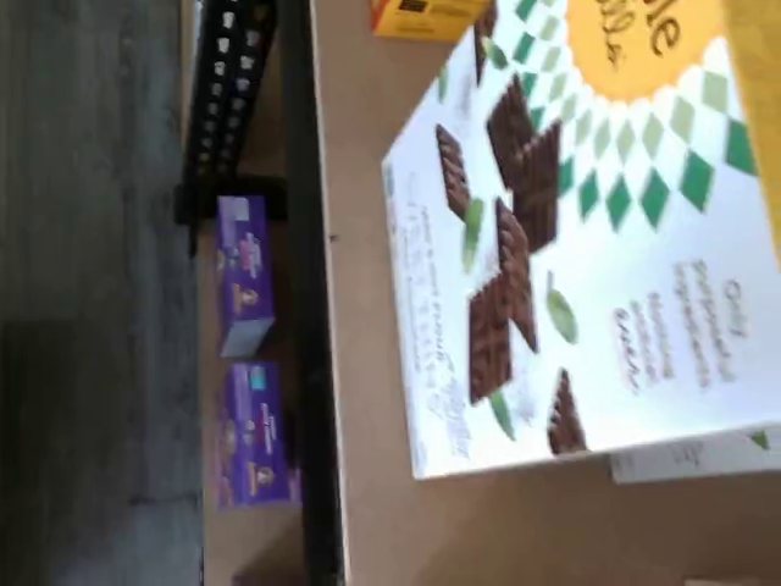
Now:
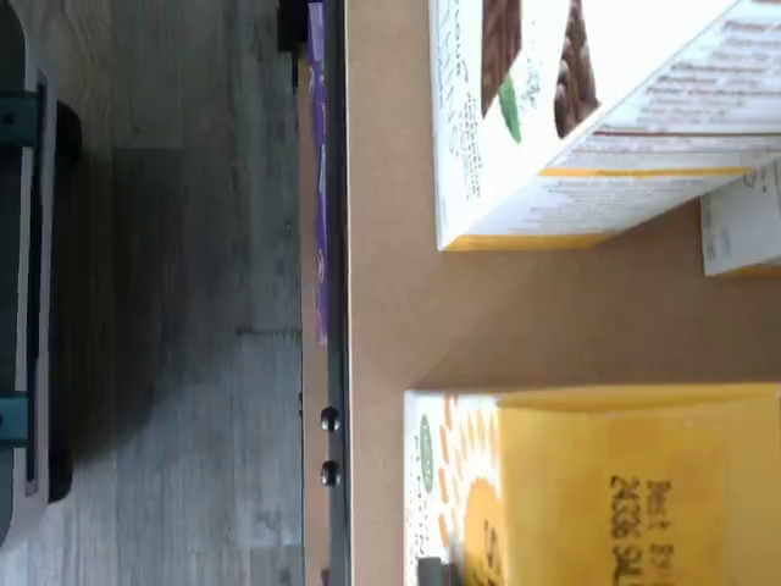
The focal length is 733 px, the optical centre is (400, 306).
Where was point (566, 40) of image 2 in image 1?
[556, 398]
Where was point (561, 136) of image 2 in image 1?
[556, 454]
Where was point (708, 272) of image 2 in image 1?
[617, 480]
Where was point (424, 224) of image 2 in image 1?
[402, 458]
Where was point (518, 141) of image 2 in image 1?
[512, 439]
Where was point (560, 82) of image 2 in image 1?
[553, 421]
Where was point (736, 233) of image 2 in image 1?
[637, 456]
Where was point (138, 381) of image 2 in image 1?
[24, 563]
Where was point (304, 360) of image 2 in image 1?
[205, 528]
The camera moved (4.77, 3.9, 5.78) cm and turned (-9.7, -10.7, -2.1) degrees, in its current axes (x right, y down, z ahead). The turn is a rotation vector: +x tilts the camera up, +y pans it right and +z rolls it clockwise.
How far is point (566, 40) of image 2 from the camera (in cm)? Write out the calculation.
Same point in image 1: (556, 398)
Lens distortion: small
With the camera's turn undone = (556, 398) rotated by (9.7, 10.7, 2.1) degrees = (704, 283)
Parallax in y = 283 - 40 = 243 px
Pixels from centre = 283 - 306 = -23 px
Depth = (focal length * move down - pixels from centre * move ahead) / parallax = (733 * 3.9 - (-23) * 5.78) / 243 = (2858.7 - (-132.94)) / 243 = 2991.64 / 243 = 12.3 cm
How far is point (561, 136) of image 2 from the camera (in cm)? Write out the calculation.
Same point in image 1: (556, 454)
Lens distortion: small
With the camera's turn undone = (556, 454) rotated by (9.7, 10.7, 2.1) degrees = (698, 341)
Parallax in y = 341 - 136 = 205 px
Pixels from centre = 341 - 306 = 35 px
Depth = (focal length * move down - pixels from centre * move ahead) / parallax = (733 * 3.9 - 35 * 5.78) / 205 = (2858.7 - 202.3) / 205 = 2656.4 / 205 = 13.0 cm
